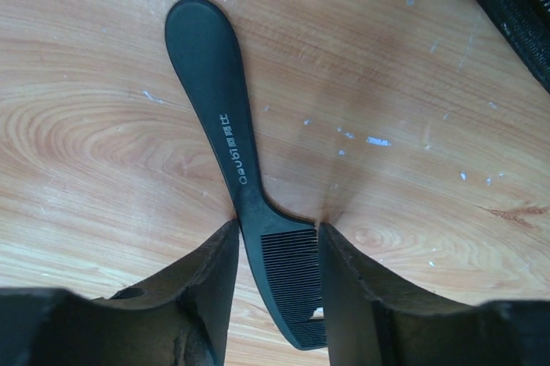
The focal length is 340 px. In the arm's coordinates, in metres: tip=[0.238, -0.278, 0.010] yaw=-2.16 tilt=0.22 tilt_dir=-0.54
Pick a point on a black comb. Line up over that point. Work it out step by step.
Black comb: at (201, 39)
Where the gripper would land: (277, 229)
Error right in the image ≈ -0.022 m
Error up in the image ≈ 0.080 m
Image right, in the arm's axes = (cos(yaw), sin(yaw)) = (cos(-2.16), sin(-2.16)) = (-0.556, -0.831)
Image up, in the arm's axes = (-sin(yaw), cos(yaw)) = (0.831, -0.556)
Move = error right * image right + error up * image up = -0.022 * (-0.556, -0.831) + 0.080 * (0.831, -0.556) = (0.079, -0.026) m
Target = tip + move = (0.238, -0.278) + (0.079, -0.026) = (0.317, -0.304) m
Distance to move = sqrt(0.079^2 + (-0.026)^2) = 0.083 m
Already lined up (within 0.02 m)? 0.083 >= 0.02, so no
